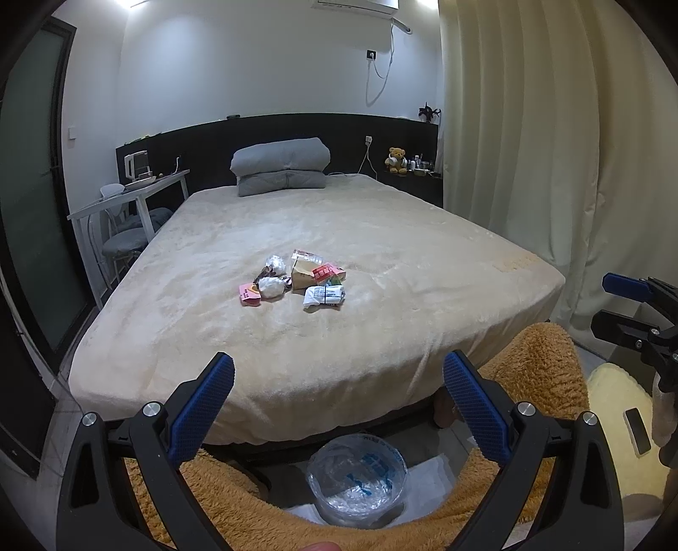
Seen from the camera, the spot at pixel x=479, y=266 lies at a depth of 0.70 metres.
A string stretched from the spot at pixel x=425, y=412 to the spot at pixel x=251, y=179 would measure 1.67 metres.
Between the spot at pixel x=490, y=123 and the spot at pixel x=310, y=107, the greater distance from the camera belongs to the spot at pixel x=310, y=107.
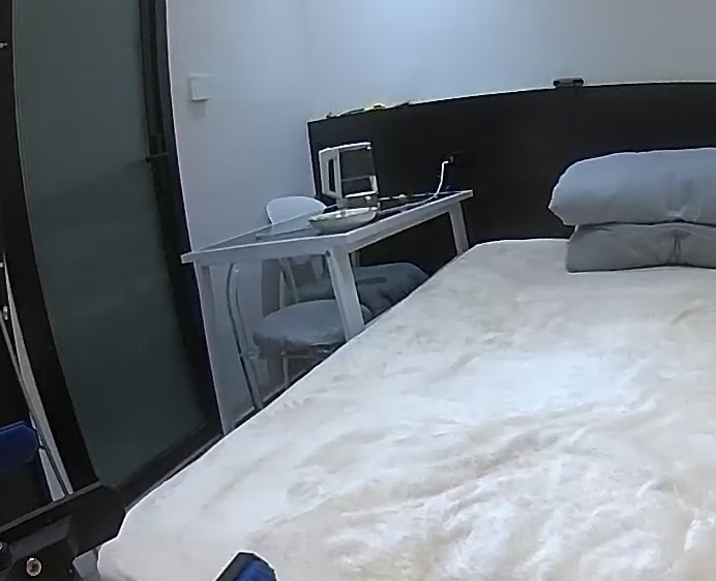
Seen from the camera, the spot at pixel x=330, y=453 lies at a depth of 0.93 metres.
A string stretched from the spot at pixel x=708, y=82 to the spot at pixel x=276, y=81 would measure 1.66 metres.
Between the spot at pixel x=708, y=82 and the spot at pixel x=276, y=81, the greater distance from the camera belongs to the spot at pixel x=276, y=81.
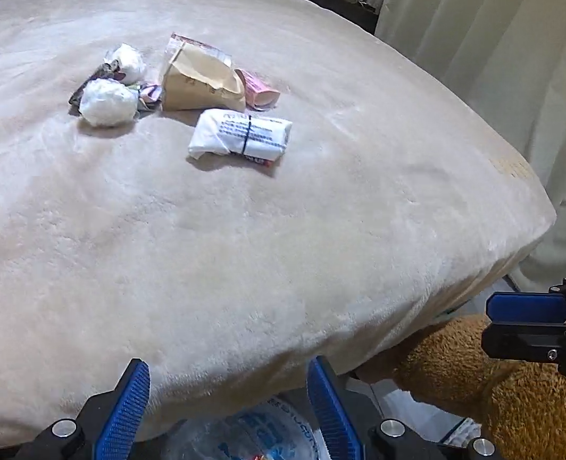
Seen from the camera, the spot at pixel x=206, y=203 lies at a depth of 0.25 metres.
A string stretched from the spot at pixel x=506, y=284 to the spot at pixel x=21, y=200 would measure 1.58 metres.
Between the spot at pixel x=186, y=170 and the spot at pixel x=21, y=200, the greater distance from the camera belongs to the spot at pixel x=186, y=170.
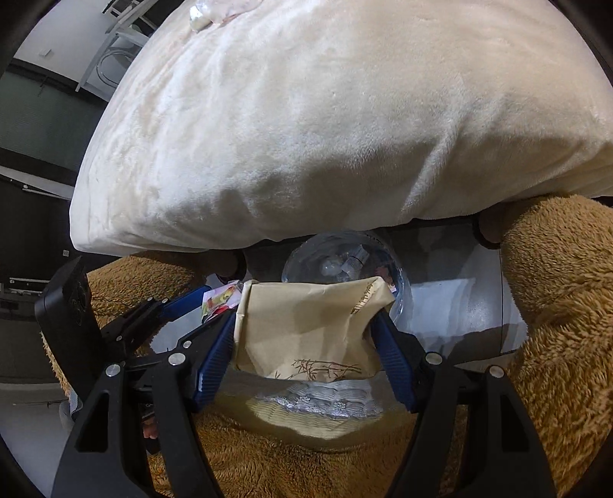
Seen from the camera, the spot at pixel x=272, y=97 lies at a depth of 0.15 metres.
A string stretched from the spot at pixel x=341, y=252 to the spot at pixel x=255, y=328 would measure 0.47 metres.
Between the spot at pixel x=443, y=372 and the spot at pixel x=374, y=339, the greater distance from the camera belongs to the spot at pixel x=374, y=339.
